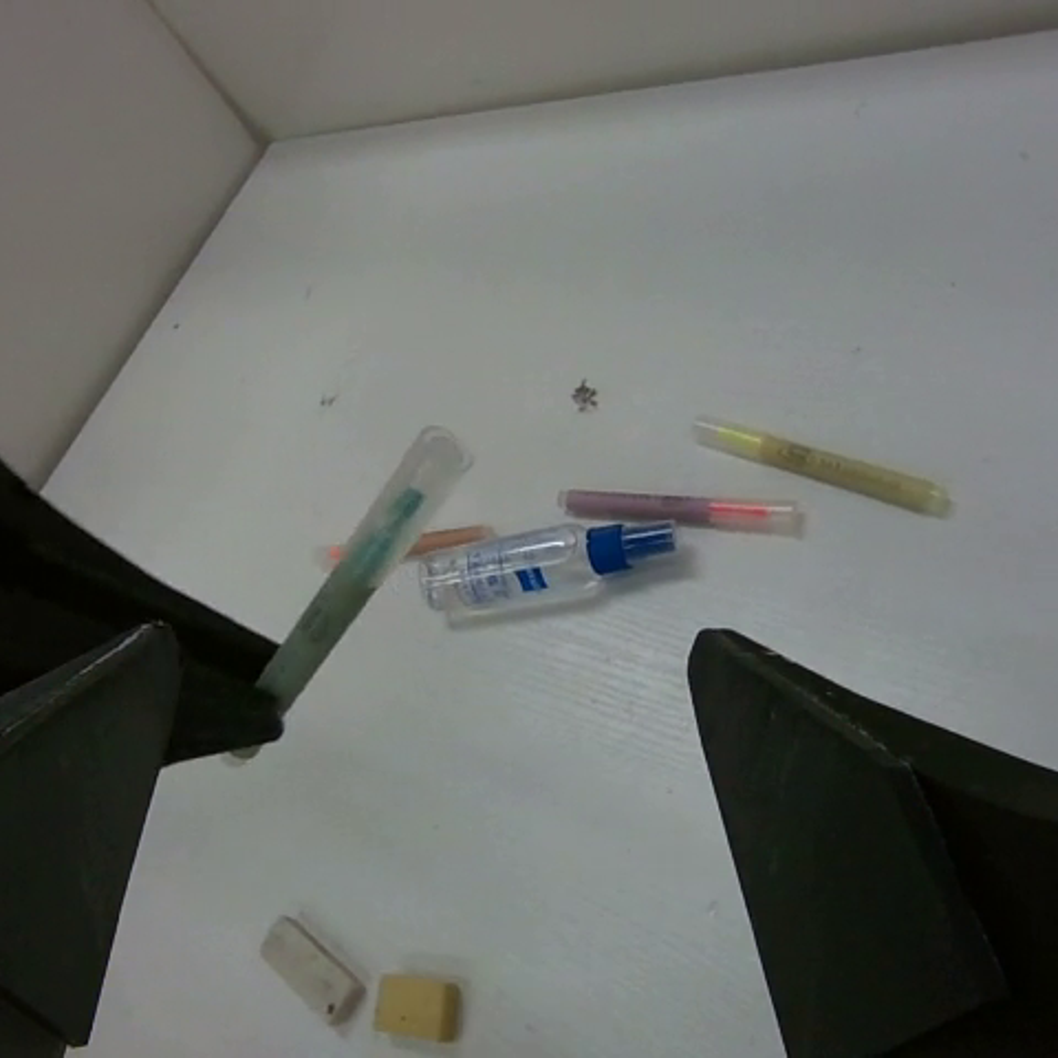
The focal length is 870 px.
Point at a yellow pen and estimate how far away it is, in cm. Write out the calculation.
Position in the image: (829, 468)
Opposite edges: (694, 427), (949, 504)
Span in pixels = sqrt((949 - 694)**2 + (504 - 427)**2) = 266 px
Real span ~ 12.1 cm
Depth = focal length * real span / span in pixels = 870 * 12.1 / 266 = 39.6 cm
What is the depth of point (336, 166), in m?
0.774
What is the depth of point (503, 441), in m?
0.503
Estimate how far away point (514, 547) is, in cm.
42.5
